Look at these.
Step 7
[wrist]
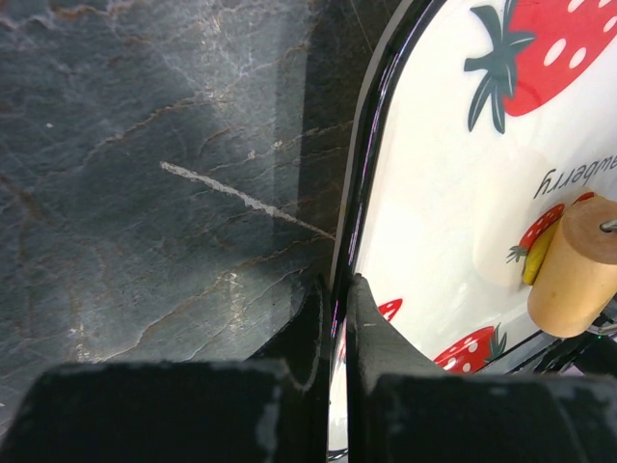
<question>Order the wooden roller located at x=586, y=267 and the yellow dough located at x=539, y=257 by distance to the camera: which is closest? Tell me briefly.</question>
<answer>Should be the wooden roller.</answer>
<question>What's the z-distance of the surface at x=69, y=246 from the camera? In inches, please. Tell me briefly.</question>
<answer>Roughly 3.8 inches from the viewpoint.</answer>
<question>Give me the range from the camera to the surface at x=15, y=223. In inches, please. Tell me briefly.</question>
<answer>Approximately 3.5 inches.</answer>
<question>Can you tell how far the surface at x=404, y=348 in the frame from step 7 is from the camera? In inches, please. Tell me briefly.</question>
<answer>Estimated at 3.3 inches.</answer>
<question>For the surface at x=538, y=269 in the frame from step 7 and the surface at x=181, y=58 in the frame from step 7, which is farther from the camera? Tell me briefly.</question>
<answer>The surface at x=538, y=269 in the frame from step 7 is more distant.</answer>
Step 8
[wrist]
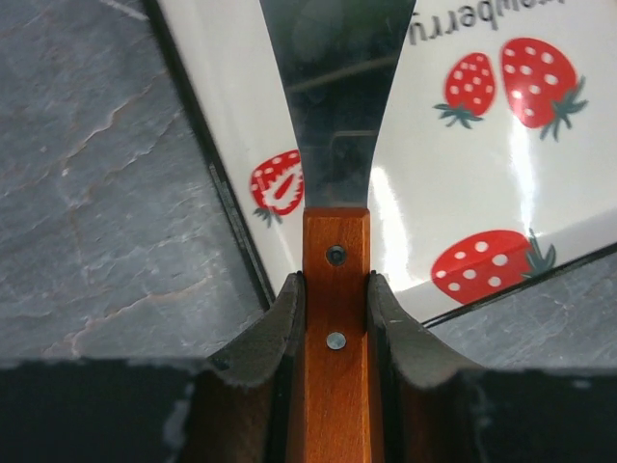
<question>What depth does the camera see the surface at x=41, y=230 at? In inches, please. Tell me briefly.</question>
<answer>Roughly 9.0 inches from the viewpoint.</answer>
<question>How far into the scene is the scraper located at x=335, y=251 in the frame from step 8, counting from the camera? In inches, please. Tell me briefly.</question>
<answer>Close to 5.2 inches.</answer>
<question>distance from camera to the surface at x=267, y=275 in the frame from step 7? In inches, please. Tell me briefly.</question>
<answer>Roughly 5.4 inches.</answer>
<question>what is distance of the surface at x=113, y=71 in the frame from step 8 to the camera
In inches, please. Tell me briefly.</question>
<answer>The depth is 8.5 inches.</answer>
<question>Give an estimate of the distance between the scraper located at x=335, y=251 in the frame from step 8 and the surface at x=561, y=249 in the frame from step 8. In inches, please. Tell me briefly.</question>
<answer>approx 7.5 inches</answer>
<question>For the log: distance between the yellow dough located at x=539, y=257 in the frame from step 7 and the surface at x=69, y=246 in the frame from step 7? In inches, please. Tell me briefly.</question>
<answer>Around 9.6 inches, point to point.</answer>
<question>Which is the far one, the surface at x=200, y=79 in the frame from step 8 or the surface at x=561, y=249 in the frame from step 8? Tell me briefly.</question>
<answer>The surface at x=561, y=249 in the frame from step 8, I'd say.</answer>
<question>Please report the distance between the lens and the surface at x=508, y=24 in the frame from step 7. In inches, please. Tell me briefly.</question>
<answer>4.6 inches or so.</answer>
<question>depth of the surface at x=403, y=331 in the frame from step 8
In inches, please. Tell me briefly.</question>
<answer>3.6 inches or so.</answer>
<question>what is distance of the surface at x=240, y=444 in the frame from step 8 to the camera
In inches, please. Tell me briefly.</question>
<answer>I'd estimate 2.3 inches.</answer>
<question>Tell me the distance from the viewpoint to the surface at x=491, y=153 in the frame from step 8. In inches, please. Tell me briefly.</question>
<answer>It's about 9.5 inches away.</answer>
